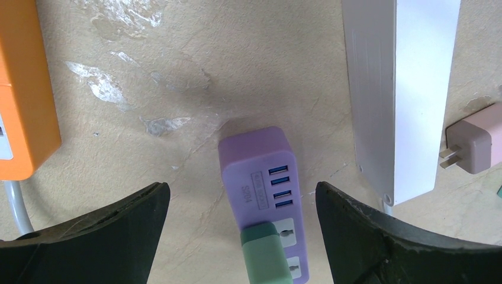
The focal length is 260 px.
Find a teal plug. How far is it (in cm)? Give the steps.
Position in the image: (267, 267)
Opposite edges: (245, 262), (283, 251)
Span in pixels = √((283 - 245)² + (262 - 251)²) = 40 px
Actual span ≈ 2.6 cm
Distance = focal length · actual span / span in pixels = 260 · 2.6 / 40 = 16.9 cm
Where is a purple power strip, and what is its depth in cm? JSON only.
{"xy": [257, 156], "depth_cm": 15.9}
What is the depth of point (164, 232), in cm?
21.8
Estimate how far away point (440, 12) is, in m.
0.109
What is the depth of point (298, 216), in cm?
18.9
